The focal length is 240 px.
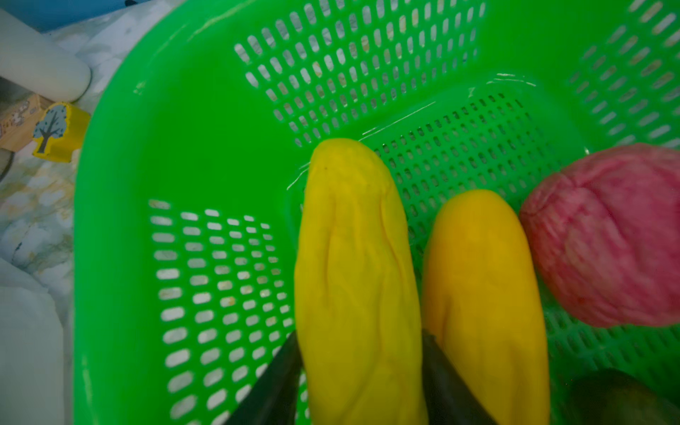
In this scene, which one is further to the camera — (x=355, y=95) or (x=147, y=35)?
(x=355, y=95)

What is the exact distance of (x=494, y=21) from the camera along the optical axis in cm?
14.3

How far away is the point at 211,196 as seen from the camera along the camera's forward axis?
12.6cm

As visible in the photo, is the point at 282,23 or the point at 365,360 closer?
the point at 365,360

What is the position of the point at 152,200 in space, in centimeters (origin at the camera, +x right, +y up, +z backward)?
(-8.3, 0.3, -9.9)

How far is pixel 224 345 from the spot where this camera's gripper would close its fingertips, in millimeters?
58

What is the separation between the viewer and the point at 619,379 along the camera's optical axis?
112 millimetres

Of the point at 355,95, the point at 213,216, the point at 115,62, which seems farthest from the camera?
the point at 115,62

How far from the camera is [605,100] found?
135mm

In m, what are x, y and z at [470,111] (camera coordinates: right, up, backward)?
(0.083, 0.064, -0.167)

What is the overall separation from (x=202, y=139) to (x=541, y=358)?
0.167 metres

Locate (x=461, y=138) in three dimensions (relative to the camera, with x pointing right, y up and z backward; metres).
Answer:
(0.076, 0.045, -0.164)

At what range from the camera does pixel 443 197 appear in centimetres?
15.7

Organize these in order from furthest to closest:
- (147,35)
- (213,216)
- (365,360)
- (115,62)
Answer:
1. (115,62)
2. (213,216)
3. (147,35)
4. (365,360)

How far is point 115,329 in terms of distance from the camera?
0.075 m

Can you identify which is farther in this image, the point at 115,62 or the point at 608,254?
the point at 115,62

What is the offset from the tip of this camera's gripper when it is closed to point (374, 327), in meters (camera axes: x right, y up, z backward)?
(0.007, 0.017, 0.023)

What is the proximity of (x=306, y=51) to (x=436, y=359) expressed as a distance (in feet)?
0.457

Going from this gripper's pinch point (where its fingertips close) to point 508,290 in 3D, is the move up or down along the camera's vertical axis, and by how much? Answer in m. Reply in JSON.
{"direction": "up", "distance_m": 0.021}

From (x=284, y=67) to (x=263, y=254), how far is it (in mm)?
101

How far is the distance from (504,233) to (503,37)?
125 mm

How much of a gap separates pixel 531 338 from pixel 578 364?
7.5cm

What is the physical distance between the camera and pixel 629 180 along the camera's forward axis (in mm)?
86

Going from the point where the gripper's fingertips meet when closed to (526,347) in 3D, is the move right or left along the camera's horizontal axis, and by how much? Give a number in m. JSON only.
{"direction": "right", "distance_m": 0.062}

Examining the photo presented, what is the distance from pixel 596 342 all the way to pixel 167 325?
20.4 cm

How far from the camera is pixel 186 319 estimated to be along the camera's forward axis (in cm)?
9.4

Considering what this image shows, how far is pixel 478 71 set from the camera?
0.544 feet
